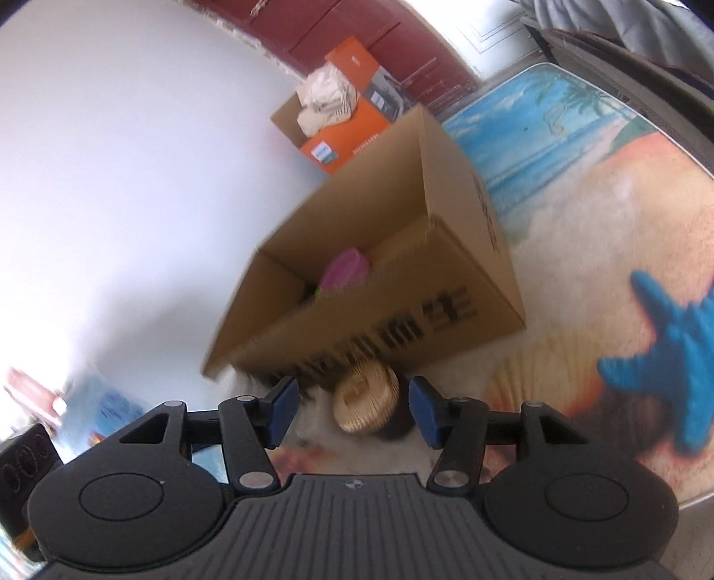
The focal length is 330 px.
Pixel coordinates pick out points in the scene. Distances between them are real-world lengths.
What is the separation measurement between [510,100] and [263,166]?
3.769 feet

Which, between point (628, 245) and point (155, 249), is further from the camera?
point (155, 249)

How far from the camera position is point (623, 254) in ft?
0.540

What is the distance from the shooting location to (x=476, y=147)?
0.377 meters

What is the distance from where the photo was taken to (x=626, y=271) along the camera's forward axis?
15.8 centimetres

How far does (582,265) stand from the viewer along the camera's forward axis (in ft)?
0.620

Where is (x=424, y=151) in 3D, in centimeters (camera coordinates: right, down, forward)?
(4.7, -10.3, 20.6)

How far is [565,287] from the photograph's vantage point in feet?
0.633

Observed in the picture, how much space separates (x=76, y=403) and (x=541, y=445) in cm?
68.7

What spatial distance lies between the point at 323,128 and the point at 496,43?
3.811 ft

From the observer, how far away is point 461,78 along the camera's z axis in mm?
1535

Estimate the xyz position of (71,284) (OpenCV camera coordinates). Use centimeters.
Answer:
(-77.8, -5.4, 66.9)

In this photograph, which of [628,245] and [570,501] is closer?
[570,501]

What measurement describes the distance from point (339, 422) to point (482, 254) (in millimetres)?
151

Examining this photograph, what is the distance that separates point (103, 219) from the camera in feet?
2.555

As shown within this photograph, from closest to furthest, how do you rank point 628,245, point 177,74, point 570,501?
point 570,501 → point 628,245 → point 177,74

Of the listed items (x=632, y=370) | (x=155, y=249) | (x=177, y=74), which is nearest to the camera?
(x=632, y=370)

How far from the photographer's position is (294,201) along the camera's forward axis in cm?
135.8

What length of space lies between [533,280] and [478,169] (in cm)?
19.1

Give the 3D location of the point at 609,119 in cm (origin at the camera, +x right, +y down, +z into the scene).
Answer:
(24.9, -18.1, 21.5)

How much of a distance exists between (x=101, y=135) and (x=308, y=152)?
2.894 feet

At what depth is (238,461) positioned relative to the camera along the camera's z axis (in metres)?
0.062

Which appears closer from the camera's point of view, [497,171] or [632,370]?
[632,370]
